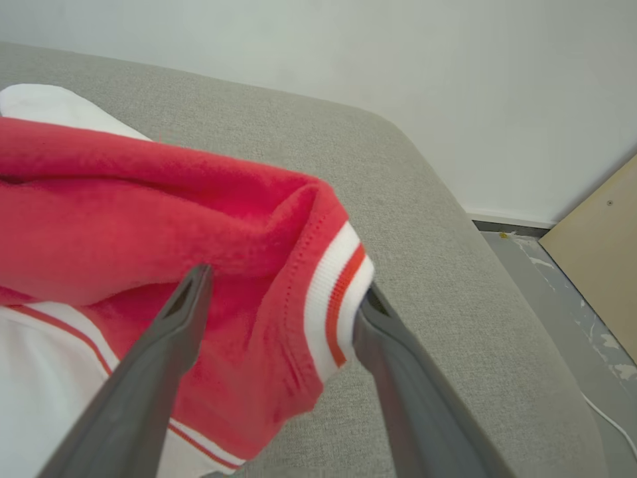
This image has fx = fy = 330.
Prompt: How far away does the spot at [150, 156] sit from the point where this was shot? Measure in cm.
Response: 11.8 centimeters.

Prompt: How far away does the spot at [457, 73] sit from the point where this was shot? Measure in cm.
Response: 65.8 centimeters.

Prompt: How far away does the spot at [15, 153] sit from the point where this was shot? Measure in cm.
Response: 11.5 centimeters.

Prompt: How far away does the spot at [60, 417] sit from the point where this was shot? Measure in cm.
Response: 12.2 centimeters.

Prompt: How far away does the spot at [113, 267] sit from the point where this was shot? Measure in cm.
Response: 11.7 centimeters.

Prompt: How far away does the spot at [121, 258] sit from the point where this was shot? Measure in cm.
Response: 11.7 centimeters.

